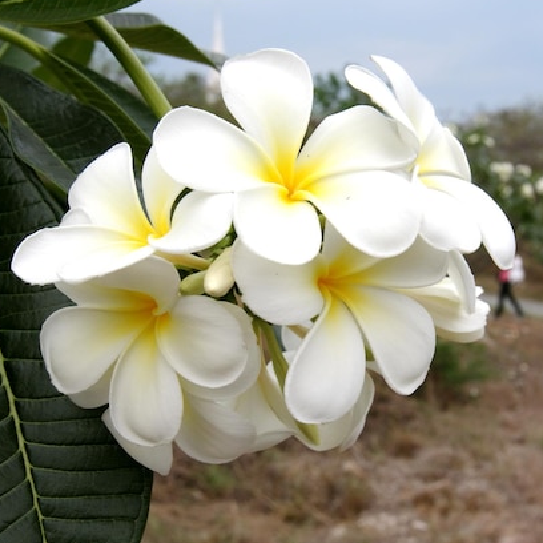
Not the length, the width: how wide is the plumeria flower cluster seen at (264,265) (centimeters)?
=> 14.8cm
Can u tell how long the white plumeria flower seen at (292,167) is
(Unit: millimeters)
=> 86mm
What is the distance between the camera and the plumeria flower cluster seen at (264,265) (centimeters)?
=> 40.3cm
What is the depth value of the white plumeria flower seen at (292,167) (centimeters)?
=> 41.2cm
